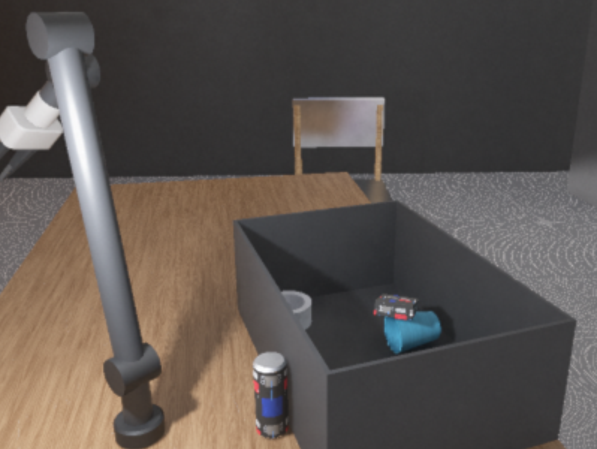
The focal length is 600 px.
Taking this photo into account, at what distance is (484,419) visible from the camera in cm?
89.1

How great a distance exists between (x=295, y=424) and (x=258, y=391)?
0.084 metres

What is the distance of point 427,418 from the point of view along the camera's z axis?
0.853 meters

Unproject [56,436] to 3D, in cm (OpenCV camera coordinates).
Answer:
(-39.5, 34.6, 100.9)

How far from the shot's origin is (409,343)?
1166mm

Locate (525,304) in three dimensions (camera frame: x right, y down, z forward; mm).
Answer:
(381, 134, 983)

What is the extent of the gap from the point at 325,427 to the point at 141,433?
32.6cm

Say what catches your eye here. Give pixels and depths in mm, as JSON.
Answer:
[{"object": "can", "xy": [271, 394], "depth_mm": 950}, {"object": "cup", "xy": [412, 331], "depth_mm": 1165}, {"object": "box", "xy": [395, 307], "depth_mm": 1150}]

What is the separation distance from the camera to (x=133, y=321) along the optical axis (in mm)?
931

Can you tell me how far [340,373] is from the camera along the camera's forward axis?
2.553 ft

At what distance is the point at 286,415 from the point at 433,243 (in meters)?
0.495

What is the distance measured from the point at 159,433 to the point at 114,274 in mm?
279

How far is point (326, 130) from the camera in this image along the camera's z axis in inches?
108.57

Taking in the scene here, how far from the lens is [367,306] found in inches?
54.38

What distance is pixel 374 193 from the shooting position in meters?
2.637
